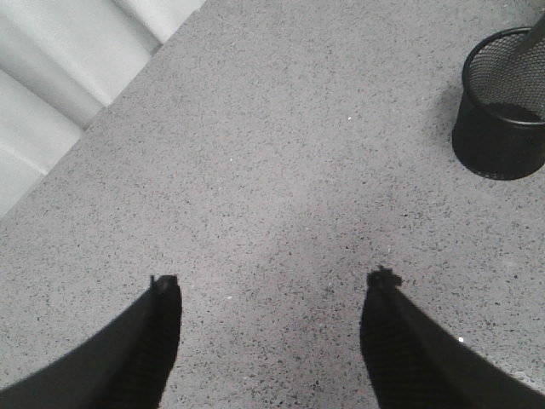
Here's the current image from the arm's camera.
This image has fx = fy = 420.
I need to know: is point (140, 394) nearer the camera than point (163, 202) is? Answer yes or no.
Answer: yes
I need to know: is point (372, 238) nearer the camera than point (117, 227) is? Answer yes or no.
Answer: yes
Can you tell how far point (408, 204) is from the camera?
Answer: Its depth is about 15.3 inches.
